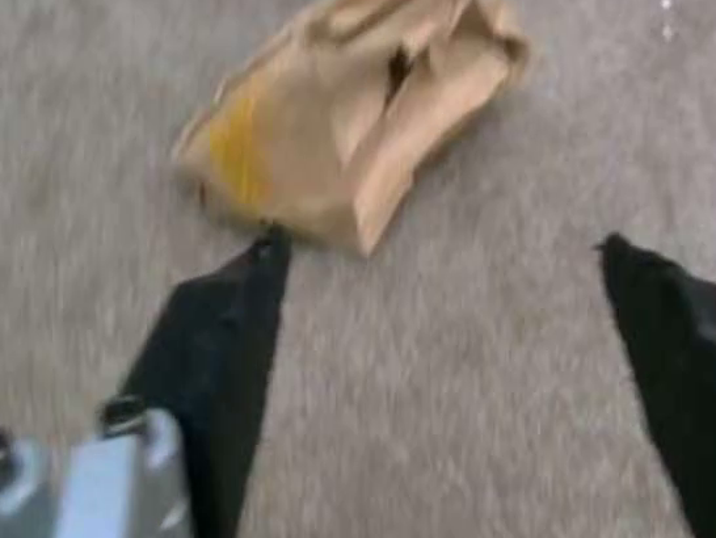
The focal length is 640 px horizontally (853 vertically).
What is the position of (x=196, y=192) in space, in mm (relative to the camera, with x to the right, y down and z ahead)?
(-76, -27, 307)

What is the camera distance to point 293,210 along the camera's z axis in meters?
0.293

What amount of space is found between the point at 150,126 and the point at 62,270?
7.4 centimetres

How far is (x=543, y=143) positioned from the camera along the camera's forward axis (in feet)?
1.233

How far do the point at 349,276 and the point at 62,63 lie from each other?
166 millimetres

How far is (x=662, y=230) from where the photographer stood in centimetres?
36.0

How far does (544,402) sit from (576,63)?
0.678 feet

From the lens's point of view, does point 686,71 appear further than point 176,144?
Yes

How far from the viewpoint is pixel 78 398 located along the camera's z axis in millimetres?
250

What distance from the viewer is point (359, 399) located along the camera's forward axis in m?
0.274

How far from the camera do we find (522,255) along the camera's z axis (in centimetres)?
33.2

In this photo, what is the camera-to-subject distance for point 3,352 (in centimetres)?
25.3

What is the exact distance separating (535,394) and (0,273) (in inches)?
9.17

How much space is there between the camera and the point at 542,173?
0.363 m

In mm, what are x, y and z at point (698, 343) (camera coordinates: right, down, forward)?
(51, 8, 91)

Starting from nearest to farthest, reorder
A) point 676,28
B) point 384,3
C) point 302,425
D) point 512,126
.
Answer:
point 302,425
point 384,3
point 512,126
point 676,28

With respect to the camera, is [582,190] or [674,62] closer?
[582,190]

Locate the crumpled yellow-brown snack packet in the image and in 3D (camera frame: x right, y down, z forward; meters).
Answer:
[354,101], at (-0.001, -0.056, 0.288)
